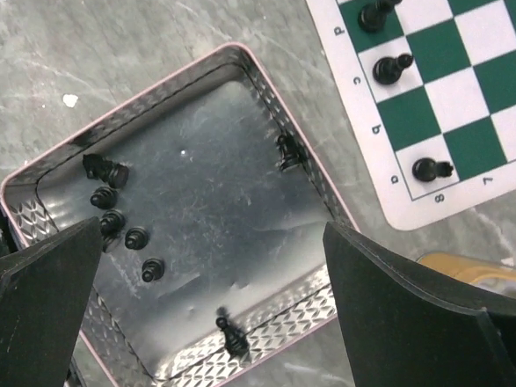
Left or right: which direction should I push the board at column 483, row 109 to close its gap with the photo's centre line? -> left
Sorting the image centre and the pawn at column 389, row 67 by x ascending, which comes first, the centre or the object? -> the centre
